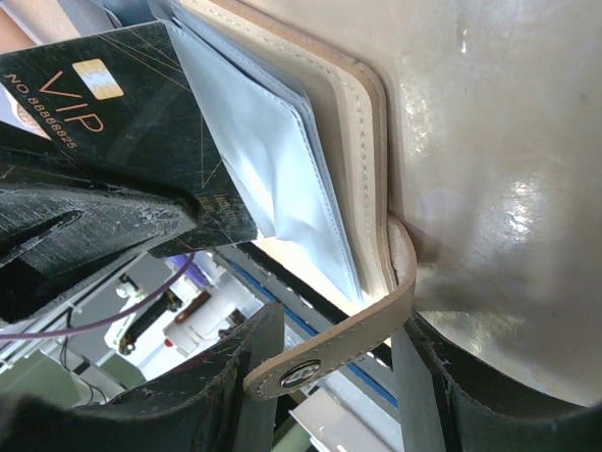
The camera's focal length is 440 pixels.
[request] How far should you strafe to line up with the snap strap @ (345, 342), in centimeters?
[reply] 0.3 to the right
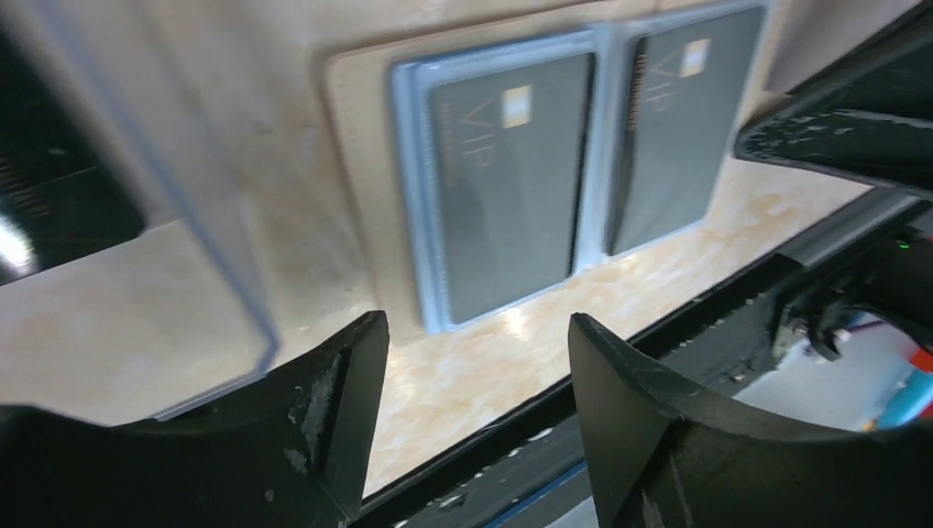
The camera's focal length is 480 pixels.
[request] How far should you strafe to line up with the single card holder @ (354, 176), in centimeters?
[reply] 3.4 to the left
